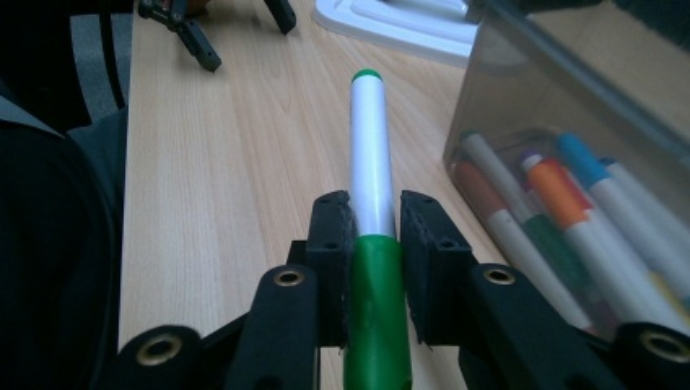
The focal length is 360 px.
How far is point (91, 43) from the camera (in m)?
1.246
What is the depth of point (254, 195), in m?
0.247
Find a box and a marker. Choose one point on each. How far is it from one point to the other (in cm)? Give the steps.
Box: at (576, 85), depth ≈ 13.5 cm
Marker: at (664, 257), depth ≈ 13.6 cm
Difference in the image plane ≈ 7.5 cm
Depth difference = 13.6 - 13.5 = 0.1 cm
Total distance = √(difference in the image plane² + depth difference²) = √(7.5² + 0.1²) = 7.5 cm
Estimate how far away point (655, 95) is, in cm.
24.5
